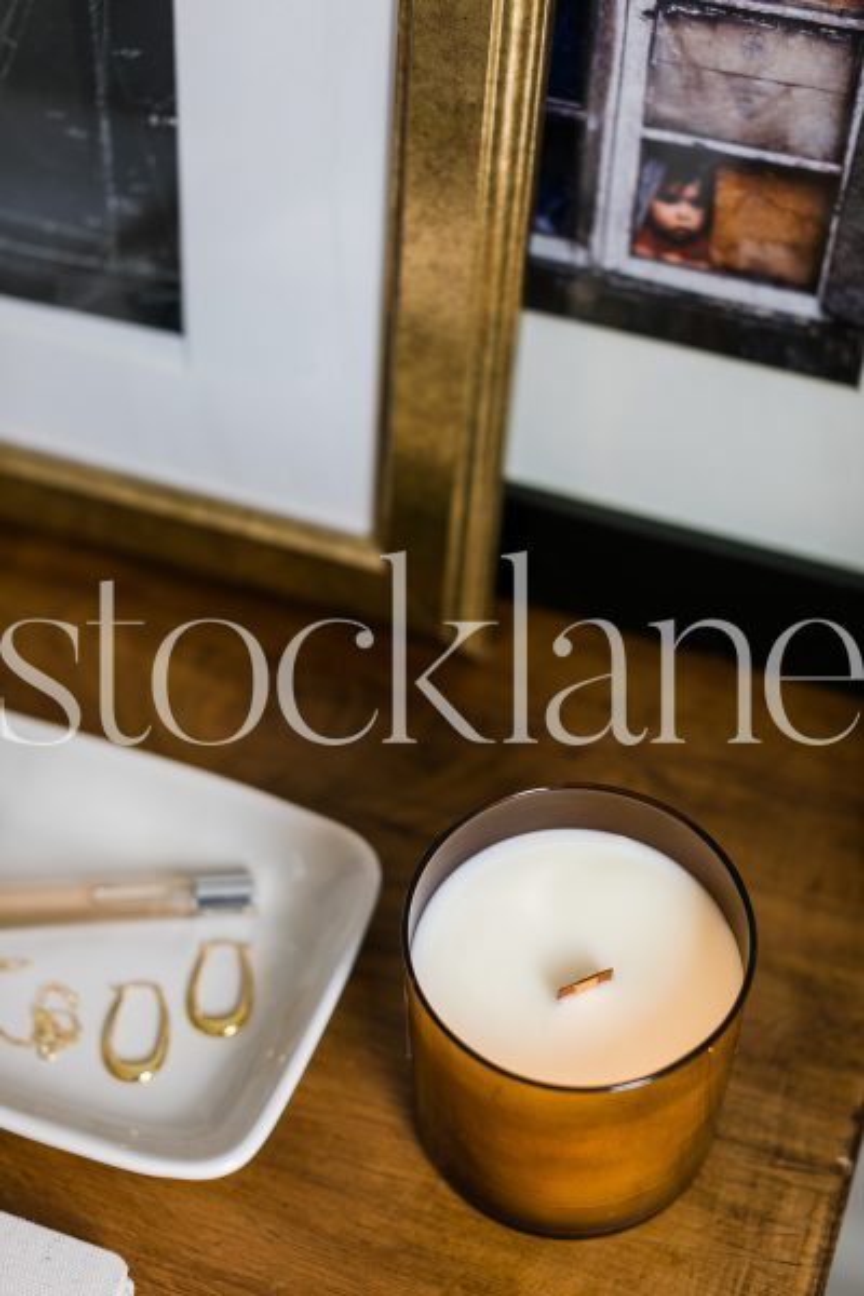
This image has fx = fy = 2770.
Input: Measured side to side, is the amber glass vessel larger than 0.058 m? True or false?
Output: true
Input: Can I get the width of the white candle wax?
Output: around 0.080 m
Input: how wide is the gold hoop earring at pixel (160, 1042), more than 0.029 m? True or false?
Output: false
Input: How wide does the gold glass candle jar measure?
Output: around 0.081 m
